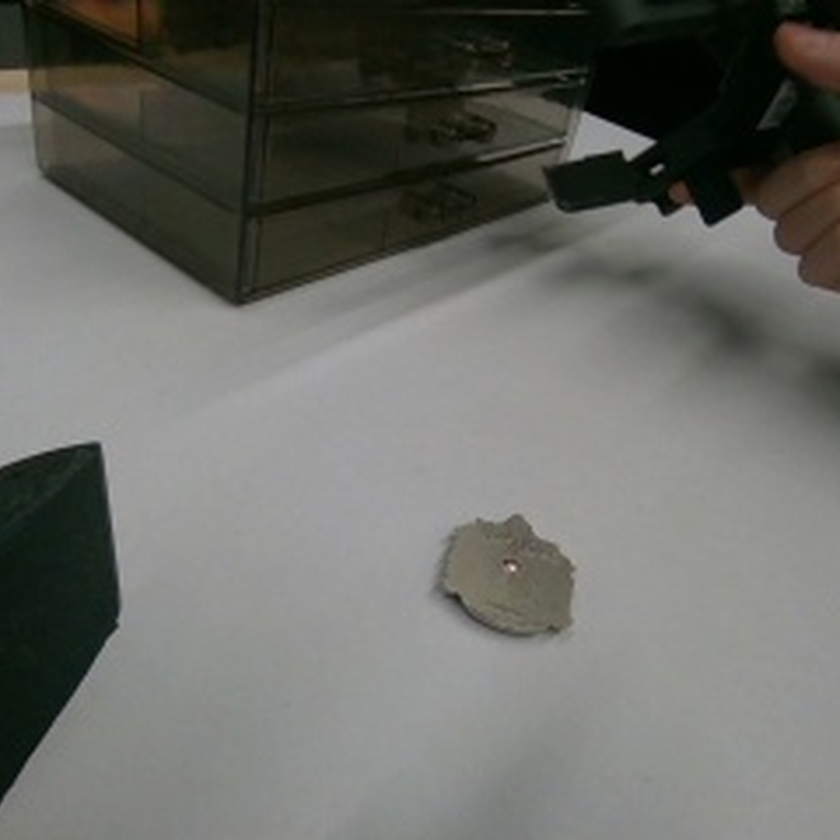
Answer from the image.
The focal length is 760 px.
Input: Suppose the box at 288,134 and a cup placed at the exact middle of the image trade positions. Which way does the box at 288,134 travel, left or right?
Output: right
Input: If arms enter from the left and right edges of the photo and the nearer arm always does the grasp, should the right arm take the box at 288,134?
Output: no
